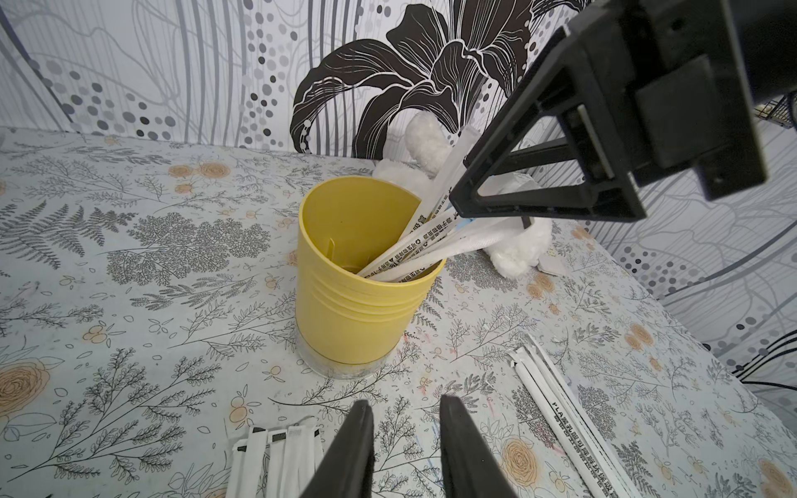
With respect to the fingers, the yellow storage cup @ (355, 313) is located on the left.
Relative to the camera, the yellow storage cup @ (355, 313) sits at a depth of one hundred ninety-six millimetres.
